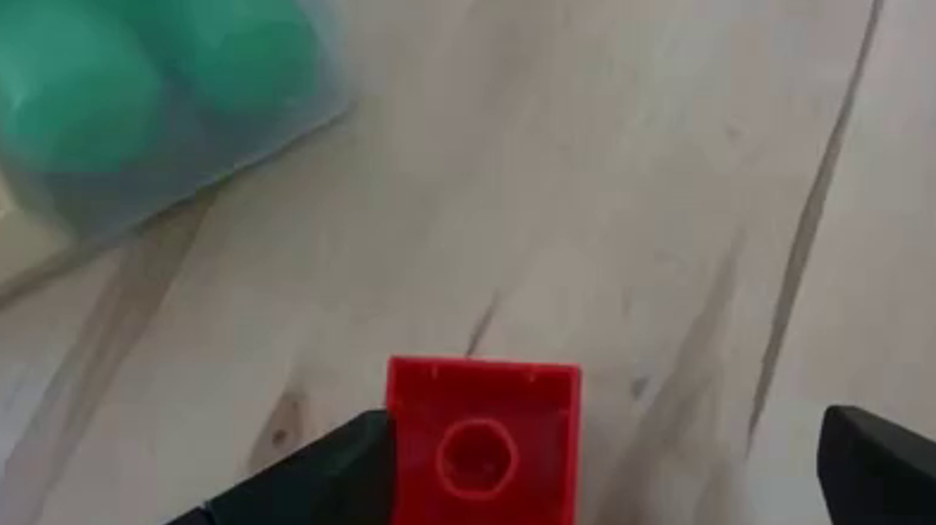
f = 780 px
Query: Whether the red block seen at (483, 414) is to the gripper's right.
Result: no
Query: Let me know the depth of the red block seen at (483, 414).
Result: 5 inches or so.
